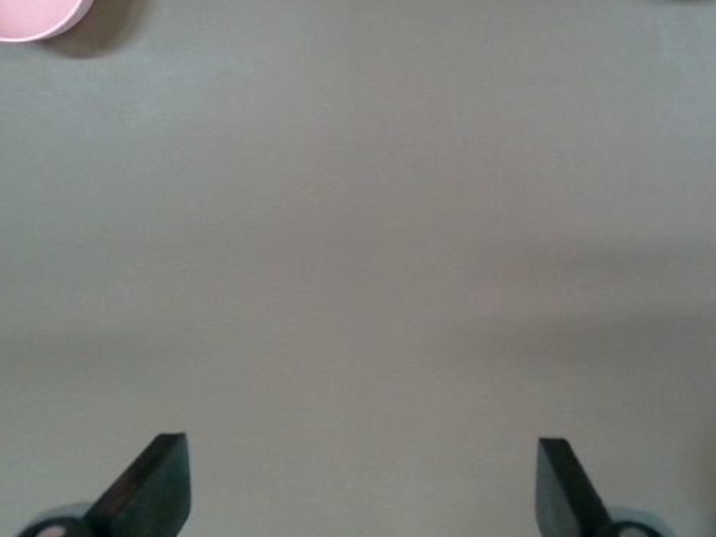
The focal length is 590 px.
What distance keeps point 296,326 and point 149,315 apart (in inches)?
5.61

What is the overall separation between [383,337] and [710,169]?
0.35m

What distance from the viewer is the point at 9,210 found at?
57.8 cm

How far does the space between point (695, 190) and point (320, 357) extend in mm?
397

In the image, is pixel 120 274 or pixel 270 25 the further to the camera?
pixel 120 274

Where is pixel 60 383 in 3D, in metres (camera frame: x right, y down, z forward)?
(-0.294, 0.113, 0.618)

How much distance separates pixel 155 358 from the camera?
1.986 feet

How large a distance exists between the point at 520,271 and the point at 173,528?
0.47 meters

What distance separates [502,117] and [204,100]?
0.894 ft

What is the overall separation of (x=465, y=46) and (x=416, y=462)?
0.41 meters

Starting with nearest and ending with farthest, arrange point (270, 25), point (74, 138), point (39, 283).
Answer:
point (270, 25) → point (74, 138) → point (39, 283)

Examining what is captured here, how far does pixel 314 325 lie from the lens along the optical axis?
58.7 cm

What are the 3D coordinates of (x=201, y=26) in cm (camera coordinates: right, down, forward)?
(-13.9, -21.6, 52.7)

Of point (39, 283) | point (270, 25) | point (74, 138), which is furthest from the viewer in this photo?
point (39, 283)

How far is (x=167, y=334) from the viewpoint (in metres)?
0.60

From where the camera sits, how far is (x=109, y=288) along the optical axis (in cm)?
59.1

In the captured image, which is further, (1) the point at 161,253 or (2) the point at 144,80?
(1) the point at 161,253

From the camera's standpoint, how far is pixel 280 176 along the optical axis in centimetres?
55.3

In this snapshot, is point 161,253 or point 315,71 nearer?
point 315,71

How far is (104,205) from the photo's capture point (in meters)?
0.57

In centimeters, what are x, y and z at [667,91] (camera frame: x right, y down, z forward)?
(28.7, -16.4, 51.6)

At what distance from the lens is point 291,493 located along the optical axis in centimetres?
63.3

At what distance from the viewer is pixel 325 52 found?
0.53m
